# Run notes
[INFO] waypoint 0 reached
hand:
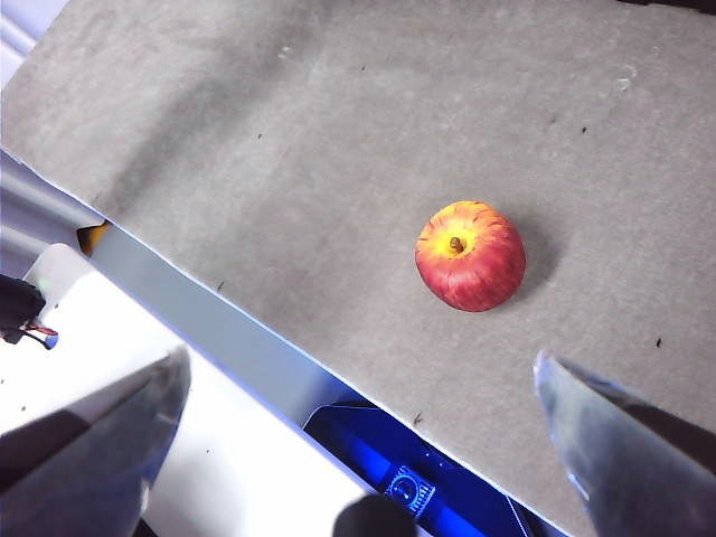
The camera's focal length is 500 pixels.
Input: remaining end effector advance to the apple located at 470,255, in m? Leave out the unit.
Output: 0.180
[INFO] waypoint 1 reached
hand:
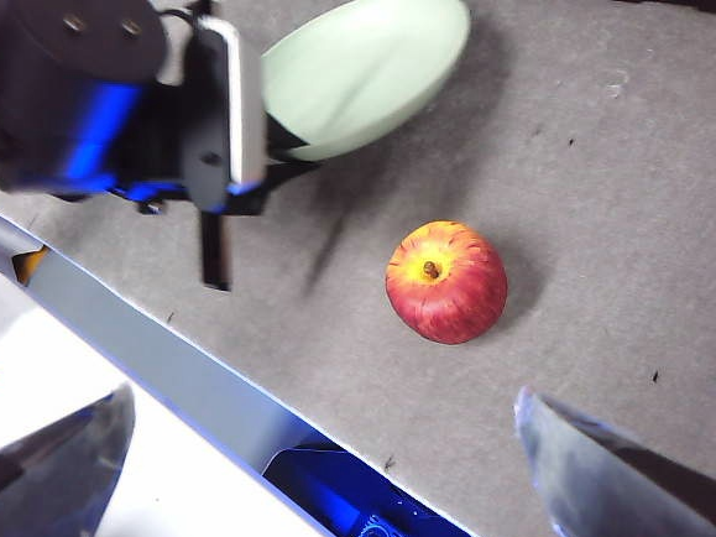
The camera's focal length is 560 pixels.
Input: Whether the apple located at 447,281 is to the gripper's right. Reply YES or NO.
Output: YES.
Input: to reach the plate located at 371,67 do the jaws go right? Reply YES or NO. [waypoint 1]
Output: YES.
